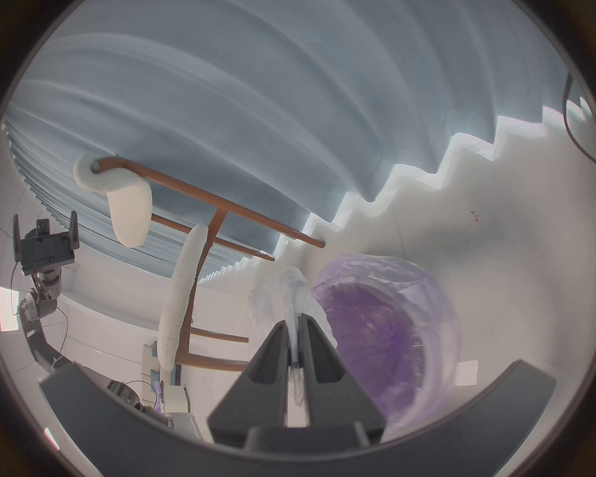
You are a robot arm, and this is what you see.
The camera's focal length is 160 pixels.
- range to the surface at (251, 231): 30 in.
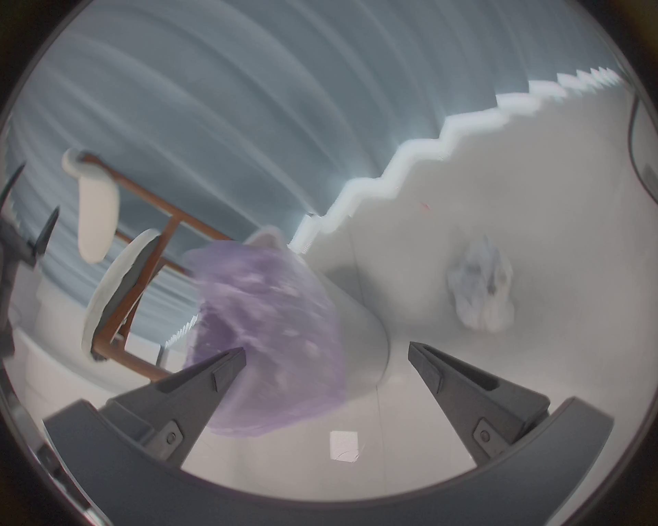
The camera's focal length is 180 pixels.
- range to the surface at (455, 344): 8 in.
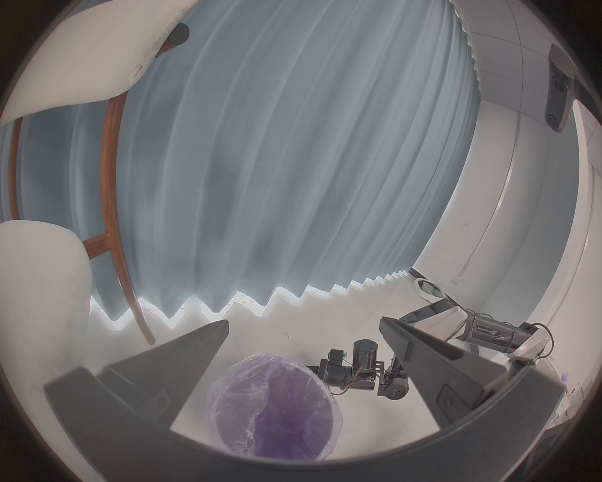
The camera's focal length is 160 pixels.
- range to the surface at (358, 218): 30 in.
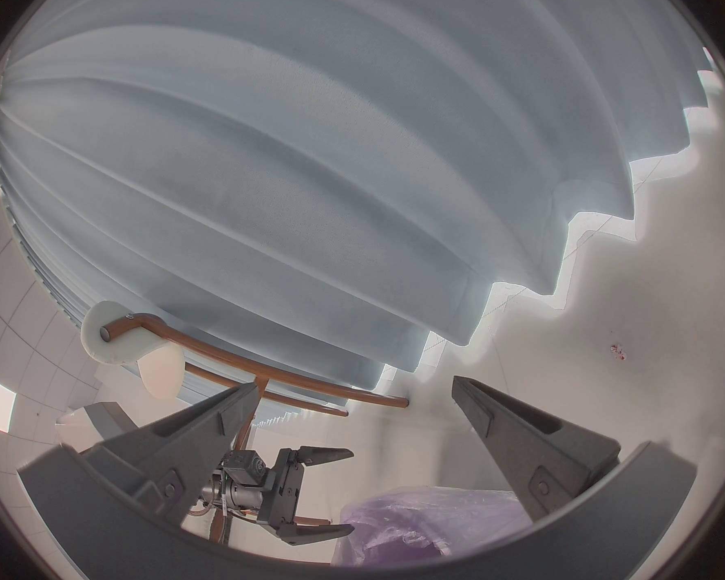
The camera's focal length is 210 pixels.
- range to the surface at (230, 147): 9 in.
